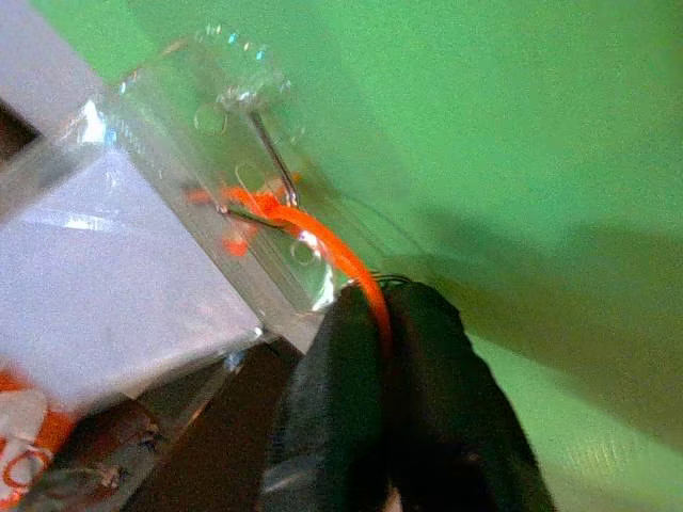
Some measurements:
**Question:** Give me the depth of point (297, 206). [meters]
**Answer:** 0.104 m

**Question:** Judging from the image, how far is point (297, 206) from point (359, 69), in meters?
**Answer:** 0.038 m

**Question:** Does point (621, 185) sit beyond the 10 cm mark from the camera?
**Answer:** No

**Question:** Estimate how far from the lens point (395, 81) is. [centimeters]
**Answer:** 7.1 cm

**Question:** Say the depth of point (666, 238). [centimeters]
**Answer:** 6.3 cm

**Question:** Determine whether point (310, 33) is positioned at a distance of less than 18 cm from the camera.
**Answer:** Yes

